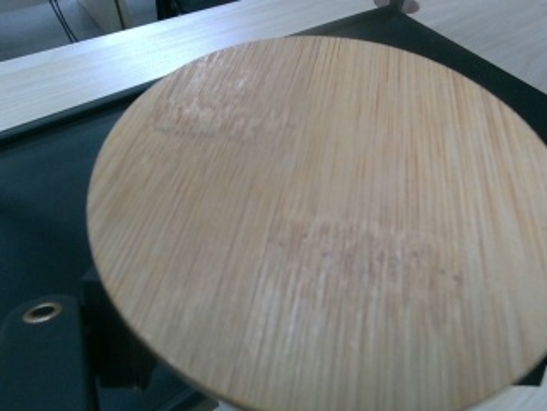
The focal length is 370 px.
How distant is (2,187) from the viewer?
20.6 cm

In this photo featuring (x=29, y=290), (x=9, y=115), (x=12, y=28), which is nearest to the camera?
(x=29, y=290)

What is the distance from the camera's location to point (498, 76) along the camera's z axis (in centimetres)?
28.3

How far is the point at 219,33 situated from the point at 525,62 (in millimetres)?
256

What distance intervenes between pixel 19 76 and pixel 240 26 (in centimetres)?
18.2

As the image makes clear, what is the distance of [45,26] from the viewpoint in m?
1.49

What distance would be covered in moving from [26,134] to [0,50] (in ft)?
5.05

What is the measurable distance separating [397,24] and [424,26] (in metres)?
0.03

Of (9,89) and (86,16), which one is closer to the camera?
(9,89)

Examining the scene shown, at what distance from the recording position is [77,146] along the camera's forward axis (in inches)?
8.82

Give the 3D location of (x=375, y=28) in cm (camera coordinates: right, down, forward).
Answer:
(8.6, -15.0, 31.4)

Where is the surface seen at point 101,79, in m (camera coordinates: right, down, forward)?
(-0.131, -0.096, 0.280)

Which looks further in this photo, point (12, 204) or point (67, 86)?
point (67, 86)

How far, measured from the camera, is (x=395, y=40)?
304mm

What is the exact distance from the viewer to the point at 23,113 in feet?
0.83

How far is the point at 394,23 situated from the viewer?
0.32 meters

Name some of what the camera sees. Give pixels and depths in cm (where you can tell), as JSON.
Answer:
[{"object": "dark shelf", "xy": [17, 213], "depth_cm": 19.7}, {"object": "lid", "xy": [335, 223]}]

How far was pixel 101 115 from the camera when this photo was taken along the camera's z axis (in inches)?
9.14
